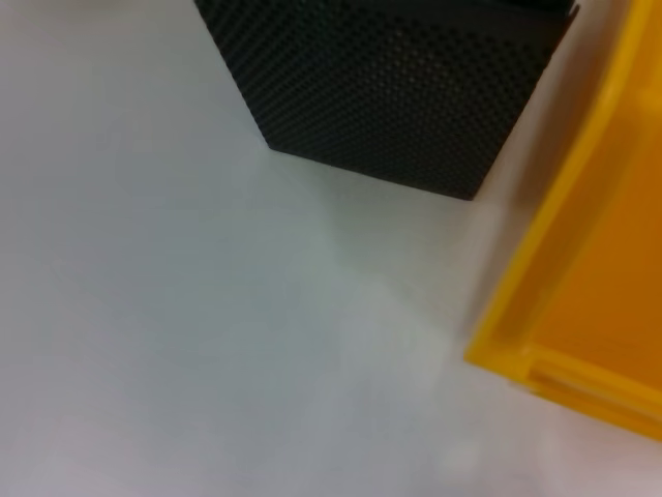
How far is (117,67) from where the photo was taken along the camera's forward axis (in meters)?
0.221

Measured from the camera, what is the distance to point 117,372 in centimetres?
20.0

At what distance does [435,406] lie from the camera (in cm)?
19.1

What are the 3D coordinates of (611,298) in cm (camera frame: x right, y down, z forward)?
(8.1, 1.5, 18.8)

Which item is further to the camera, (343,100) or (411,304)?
(411,304)

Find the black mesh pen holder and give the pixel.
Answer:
(393, 93)

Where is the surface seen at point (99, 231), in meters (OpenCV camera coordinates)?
(-0.079, -0.006, 0.210)

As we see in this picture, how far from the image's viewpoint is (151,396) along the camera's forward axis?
198 mm

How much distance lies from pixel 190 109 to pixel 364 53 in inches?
4.18

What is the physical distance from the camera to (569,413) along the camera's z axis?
188 mm

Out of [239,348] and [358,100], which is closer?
[358,100]

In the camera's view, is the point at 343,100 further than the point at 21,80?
No

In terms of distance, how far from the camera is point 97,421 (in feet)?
0.648

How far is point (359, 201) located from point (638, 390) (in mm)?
103

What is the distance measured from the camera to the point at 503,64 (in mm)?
115

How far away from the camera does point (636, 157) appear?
0.092 meters

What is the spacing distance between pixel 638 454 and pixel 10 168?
0.724 ft

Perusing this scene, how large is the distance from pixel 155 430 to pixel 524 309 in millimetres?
126
